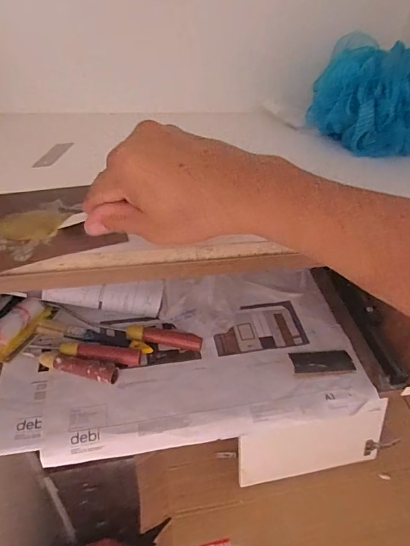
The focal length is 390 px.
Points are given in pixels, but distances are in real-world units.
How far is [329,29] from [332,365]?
0.520 meters

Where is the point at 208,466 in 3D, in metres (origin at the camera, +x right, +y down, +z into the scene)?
(0.009, 0.538, 1.060)

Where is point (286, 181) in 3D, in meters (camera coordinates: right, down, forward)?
(0.052, -0.058, 0.249)

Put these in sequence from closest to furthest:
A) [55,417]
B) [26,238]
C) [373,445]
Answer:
[26,238], [55,417], [373,445]

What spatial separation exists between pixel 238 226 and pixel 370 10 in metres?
0.500

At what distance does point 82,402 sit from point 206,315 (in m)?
0.220

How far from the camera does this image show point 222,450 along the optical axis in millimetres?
1071

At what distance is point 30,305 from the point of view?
65.3 centimetres

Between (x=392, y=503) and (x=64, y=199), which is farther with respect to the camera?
(x=392, y=503)

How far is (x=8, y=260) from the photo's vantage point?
307 mm

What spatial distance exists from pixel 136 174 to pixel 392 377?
534mm

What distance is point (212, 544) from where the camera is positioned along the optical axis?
94.0 cm

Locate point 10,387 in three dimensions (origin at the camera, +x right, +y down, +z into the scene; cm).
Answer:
(-27.9, 16.6, 56.3)

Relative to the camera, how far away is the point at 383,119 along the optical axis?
1.453ft

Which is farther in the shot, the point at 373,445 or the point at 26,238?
the point at 373,445

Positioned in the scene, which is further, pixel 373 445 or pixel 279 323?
pixel 373 445

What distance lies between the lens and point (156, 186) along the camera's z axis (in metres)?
0.253

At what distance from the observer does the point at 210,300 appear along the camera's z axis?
0.621 m

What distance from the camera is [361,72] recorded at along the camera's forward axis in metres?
0.444

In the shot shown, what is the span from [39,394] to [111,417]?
4.40 inches

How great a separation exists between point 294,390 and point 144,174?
432 millimetres

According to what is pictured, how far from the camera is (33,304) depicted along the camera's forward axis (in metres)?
0.656

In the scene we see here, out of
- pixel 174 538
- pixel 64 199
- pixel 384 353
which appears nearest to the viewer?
pixel 64 199
